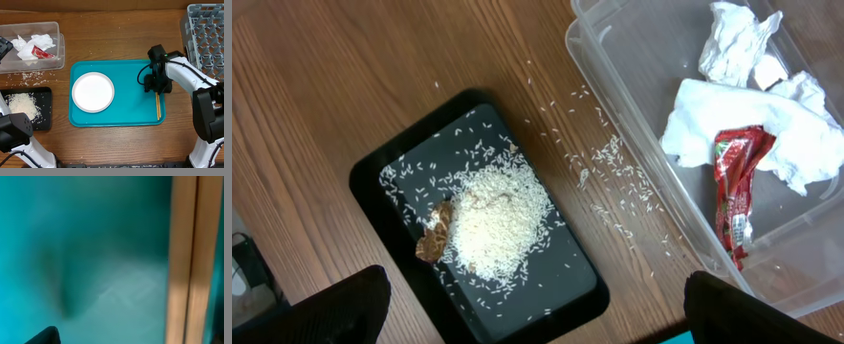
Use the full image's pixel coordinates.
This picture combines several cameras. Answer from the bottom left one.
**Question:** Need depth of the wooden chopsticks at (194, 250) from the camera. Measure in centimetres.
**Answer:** 7.9 centimetres

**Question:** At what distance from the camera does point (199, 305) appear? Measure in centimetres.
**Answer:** 8.7 centimetres

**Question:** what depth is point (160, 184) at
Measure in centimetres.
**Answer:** 7.4 centimetres

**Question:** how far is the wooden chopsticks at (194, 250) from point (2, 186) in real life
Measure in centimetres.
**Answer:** 6.4 centimetres

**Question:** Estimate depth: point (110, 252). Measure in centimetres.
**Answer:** 8.7 centimetres

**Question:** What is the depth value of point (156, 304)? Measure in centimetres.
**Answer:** 9.4 centimetres

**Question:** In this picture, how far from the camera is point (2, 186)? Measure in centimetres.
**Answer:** 8.2 centimetres

